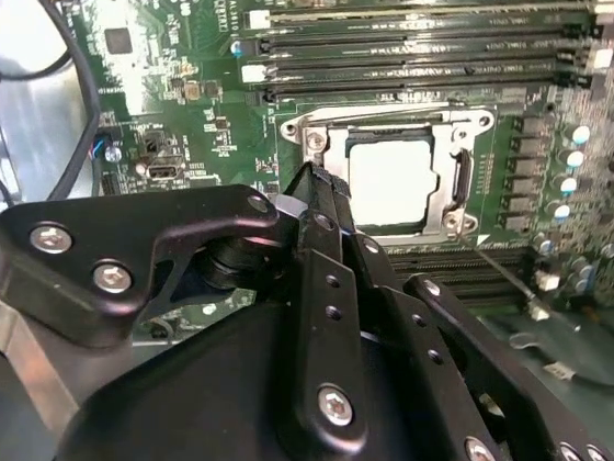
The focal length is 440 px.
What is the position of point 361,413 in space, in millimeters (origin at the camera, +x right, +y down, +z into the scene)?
(8, 28, 67)

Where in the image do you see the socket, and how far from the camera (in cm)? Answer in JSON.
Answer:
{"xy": [383, 176], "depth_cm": 21.6}

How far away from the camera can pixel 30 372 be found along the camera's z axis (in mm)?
68

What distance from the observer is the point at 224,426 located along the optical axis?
0.205ft

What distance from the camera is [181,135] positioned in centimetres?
21.0

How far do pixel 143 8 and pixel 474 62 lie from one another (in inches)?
5.95

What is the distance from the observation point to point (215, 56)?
194 millimetres

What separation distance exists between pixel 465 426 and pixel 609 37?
0.186 metres

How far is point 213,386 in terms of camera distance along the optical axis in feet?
0.221

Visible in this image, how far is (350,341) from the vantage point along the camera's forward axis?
81 millimetres

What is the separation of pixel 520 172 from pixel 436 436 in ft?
0.604

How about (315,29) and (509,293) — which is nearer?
(315,29)

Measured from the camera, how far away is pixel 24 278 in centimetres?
6.5

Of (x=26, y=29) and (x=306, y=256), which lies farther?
(x=26, y=29)

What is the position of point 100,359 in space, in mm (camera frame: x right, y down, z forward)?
(-33, 21, 68)

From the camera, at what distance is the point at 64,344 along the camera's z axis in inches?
2.65

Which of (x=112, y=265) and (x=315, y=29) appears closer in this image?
(x=112, y=265)

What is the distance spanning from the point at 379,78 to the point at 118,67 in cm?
12.1
